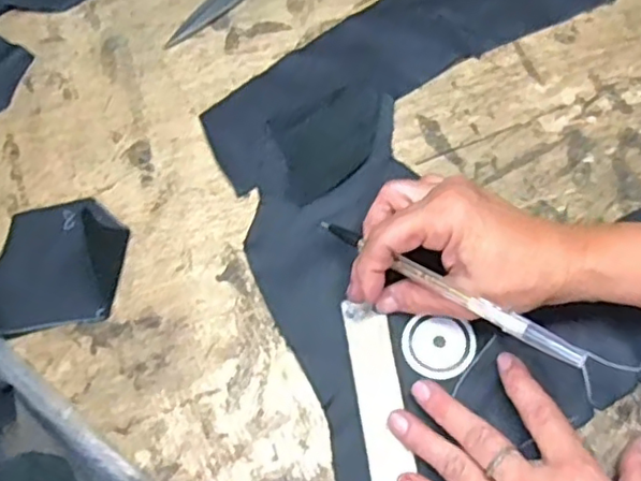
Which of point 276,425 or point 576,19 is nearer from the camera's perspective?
point 276,425

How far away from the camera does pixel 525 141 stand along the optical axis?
0.421 m

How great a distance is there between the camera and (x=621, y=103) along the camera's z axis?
1.407ft

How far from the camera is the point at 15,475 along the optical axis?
0.295 m

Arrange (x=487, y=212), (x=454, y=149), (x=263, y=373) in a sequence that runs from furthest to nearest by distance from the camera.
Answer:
(x=454, y=149)
(x=263, y=373)
(x=487, y=212)

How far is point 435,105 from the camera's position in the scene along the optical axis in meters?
0.436

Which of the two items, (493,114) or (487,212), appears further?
(493,114)

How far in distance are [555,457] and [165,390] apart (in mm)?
202

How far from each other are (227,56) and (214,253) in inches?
5.64

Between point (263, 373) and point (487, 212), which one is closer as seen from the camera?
point (487, 212)

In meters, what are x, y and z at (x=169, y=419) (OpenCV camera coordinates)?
(-0.078, 0.094, 0.363)

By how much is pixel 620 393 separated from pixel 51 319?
1.030 feet

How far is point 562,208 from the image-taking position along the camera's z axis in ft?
1.317

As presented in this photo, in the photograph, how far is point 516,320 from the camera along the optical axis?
317 mm

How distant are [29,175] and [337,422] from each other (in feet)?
0.788

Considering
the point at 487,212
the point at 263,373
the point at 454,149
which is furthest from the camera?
the point at 454,149

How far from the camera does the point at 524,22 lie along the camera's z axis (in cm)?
45.9

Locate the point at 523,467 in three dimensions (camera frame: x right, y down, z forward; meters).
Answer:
(0.094, 0.105, 0.305)

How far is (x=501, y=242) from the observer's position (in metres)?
0.328

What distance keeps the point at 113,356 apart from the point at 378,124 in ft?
0.673

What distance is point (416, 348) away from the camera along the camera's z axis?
369 mm

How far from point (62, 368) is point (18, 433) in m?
0.051

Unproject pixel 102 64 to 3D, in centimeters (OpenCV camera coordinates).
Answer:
(-14.1, -11.5, 46.2)
